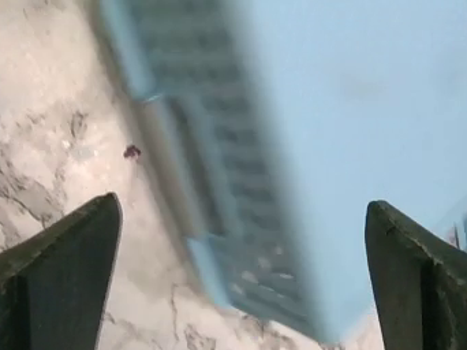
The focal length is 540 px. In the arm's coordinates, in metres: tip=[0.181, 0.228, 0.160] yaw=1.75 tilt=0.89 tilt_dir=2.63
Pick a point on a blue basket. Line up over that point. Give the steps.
Blue basket: pixel (337, 51)
Going straight down, the gripper lands at: (66, 133)
Error right in the image ≈ 0.089 m
Error up in the image ≈ 0.039 m
Image right, in the arm's axes = (cos(yaw), sin(yaw)) = (cos(1.75), sin(1.75)) = (-0.178, 0.984)
Image up, in the arm's axes = (-sin(yaw), cos(yaw)) = (-0.984, -0.178)
Move = error right * image right + error up * image up = 0.089 * (-0.178, 0.984) + 0.039 * (-0.984, -0.178) = (-0.054, 0.081) m
New position = tip + move = (0.181, 0.228) + (-0.054, 0.081) = (0.127, 0.309) m
Length of the move = sqrt((-0.054)^2 + 0.081^2) = 0.097 m
Lined up before the move (within 0.02 m)? 0.097 >= 0.02, so no
